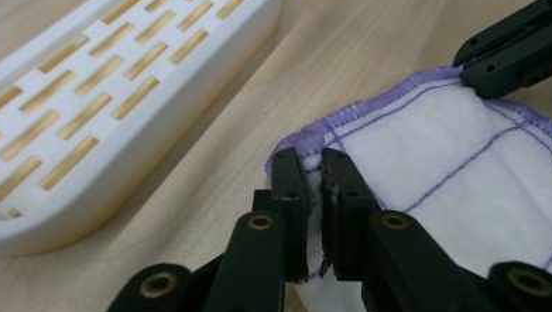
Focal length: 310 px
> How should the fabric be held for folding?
Pinch it gently by its corners
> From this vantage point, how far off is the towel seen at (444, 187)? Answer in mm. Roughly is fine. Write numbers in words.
one hundred millimetres
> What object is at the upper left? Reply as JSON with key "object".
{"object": "white slotted plastic basket or tray"}
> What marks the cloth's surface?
The cloth has thin purple lines across it and a purple stitched border.
